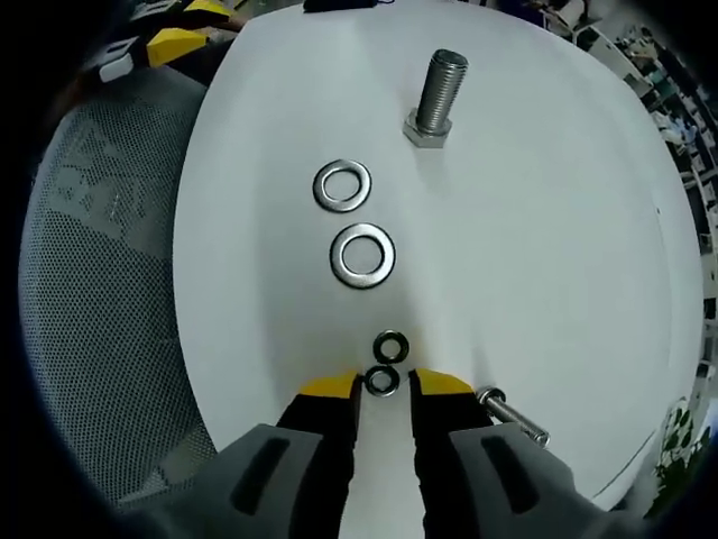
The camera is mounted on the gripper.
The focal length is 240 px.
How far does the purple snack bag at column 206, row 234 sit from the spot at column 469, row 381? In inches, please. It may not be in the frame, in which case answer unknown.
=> unknown
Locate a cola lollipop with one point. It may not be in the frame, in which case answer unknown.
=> unknown
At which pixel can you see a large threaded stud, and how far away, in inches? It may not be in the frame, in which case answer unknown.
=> column 435, row 96, 4.0 in
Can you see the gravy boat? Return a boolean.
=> False
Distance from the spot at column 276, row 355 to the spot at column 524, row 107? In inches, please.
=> 11.3
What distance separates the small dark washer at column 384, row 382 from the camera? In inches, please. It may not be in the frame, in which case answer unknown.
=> 4.7
